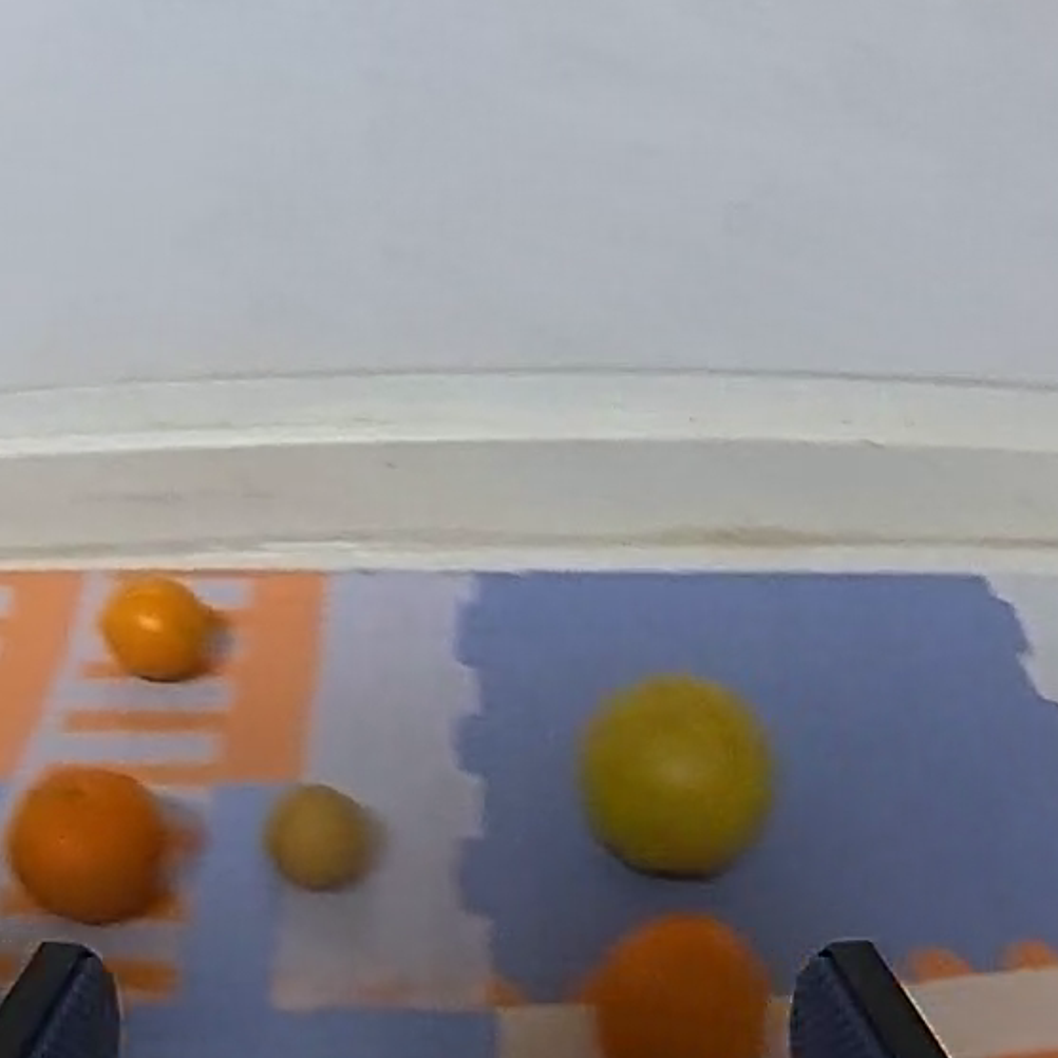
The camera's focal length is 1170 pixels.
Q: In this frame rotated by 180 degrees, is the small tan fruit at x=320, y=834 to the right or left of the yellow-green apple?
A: Right.
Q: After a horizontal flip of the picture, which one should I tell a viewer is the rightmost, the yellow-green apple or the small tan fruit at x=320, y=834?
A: The small tan fruit.
